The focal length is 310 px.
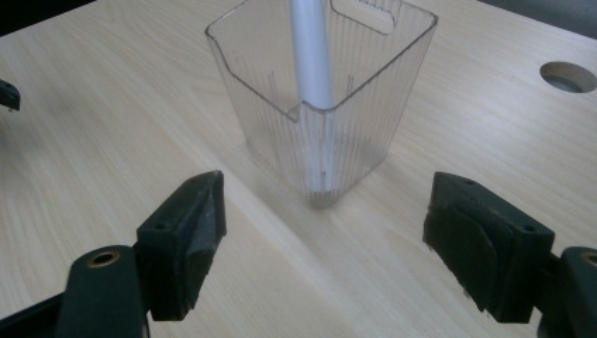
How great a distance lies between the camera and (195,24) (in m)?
0.40

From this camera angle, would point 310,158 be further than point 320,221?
No

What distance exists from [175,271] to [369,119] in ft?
0.46

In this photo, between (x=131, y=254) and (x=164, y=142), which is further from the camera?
(x=164, y=142)

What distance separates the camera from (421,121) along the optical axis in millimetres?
276

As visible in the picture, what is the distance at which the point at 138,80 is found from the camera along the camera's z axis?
33.5 centimetres

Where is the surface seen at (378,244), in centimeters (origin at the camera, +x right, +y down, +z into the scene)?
(5.6, 5.3, 21.3)

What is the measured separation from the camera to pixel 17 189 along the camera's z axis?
25.9 centimetres

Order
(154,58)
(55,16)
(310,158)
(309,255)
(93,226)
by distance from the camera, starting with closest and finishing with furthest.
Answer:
(310,158) → (309,255) → (93,226) → (154,58) → (55,16)

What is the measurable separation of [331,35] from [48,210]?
263 millimetres

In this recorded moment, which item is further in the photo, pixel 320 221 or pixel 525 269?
pixel 320 221

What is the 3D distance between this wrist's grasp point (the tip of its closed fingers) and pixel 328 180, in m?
0.09

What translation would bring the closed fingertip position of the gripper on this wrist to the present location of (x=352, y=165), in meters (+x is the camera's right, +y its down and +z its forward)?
(0.028, -0.009, 0.094)

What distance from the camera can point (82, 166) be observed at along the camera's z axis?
10.58 inches

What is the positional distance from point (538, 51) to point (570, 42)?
0.04 m

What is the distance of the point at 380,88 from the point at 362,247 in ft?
0.36

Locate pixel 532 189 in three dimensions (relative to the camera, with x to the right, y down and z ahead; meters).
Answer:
(0.179, 0.016, 0.231)

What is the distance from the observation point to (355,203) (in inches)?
9.12

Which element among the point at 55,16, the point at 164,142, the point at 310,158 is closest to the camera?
the point at 310,158

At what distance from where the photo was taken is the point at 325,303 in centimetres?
19.2

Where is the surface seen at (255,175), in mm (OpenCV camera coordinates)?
(-35, 5, 252)

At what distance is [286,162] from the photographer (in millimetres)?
219

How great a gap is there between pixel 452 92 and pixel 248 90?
0.21 meters

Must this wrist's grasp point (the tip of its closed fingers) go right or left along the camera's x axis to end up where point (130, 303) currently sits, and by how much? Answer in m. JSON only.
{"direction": "left", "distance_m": 0.038}

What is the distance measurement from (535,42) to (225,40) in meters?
0.34

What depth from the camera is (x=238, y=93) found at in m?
0.20

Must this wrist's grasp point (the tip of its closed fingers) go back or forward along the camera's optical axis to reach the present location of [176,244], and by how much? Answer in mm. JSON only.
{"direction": "back", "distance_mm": 47}
